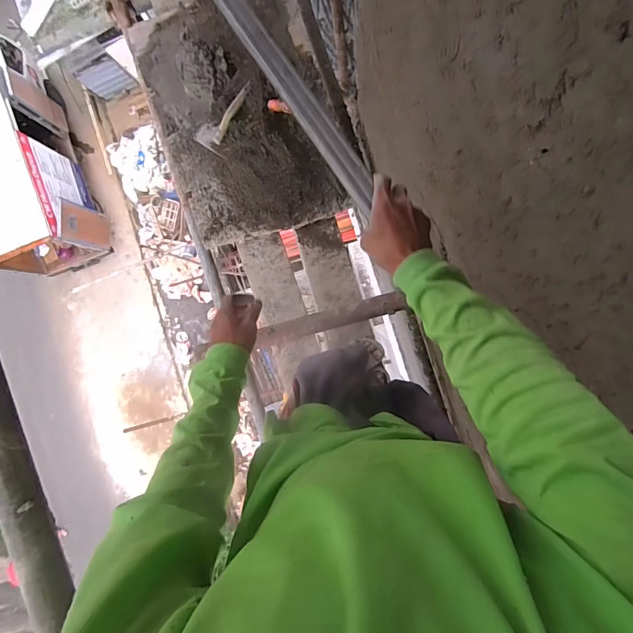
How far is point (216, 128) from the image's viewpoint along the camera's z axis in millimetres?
1239

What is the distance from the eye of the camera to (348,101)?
2.022 m

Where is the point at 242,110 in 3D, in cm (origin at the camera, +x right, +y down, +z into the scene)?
(-23.8, -66.2, 121.4)

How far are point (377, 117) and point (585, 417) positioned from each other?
993 millimetres

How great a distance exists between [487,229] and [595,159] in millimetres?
258

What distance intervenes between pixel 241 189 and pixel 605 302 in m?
1.105

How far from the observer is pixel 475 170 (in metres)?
0.565

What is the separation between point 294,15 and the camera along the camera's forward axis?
1253 millimetres

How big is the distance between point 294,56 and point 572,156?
3.973 ft

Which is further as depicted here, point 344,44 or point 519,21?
point 344,44

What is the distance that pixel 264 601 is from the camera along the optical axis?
205 millimetres

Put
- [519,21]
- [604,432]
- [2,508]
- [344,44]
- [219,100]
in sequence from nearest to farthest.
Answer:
[604,432] < [519,21] < [2,508] < [219,100] < [344,44]

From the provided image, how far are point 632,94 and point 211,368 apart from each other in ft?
1.543

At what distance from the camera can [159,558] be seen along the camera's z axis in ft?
0.919

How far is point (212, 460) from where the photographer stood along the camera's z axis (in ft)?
1.324

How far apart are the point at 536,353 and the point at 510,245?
247mm

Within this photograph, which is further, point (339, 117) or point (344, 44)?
point (344, 44)

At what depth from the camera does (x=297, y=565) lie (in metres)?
0.227

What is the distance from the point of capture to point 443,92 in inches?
22.97

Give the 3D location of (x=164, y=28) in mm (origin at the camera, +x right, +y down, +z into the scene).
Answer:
(-517, -983, 1289)

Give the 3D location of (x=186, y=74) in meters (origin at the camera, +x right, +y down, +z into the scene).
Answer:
(-0.429, -0.795, 1.243)

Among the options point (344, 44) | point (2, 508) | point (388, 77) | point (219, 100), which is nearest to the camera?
point (2, 508)
